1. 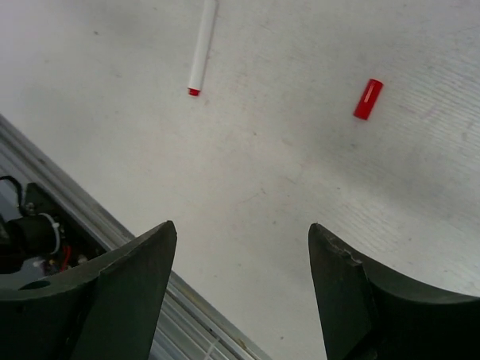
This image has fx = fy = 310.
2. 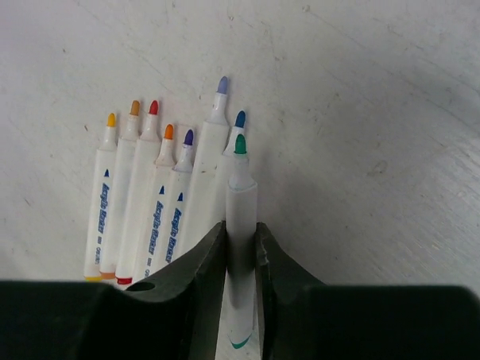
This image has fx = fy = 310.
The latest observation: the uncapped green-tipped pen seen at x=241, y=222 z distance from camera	13.5 cm
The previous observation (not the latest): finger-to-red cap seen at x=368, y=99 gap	16.5 cm
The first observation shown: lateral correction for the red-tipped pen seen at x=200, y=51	5.1 cm left
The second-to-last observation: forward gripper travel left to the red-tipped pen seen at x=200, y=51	23.7 cm
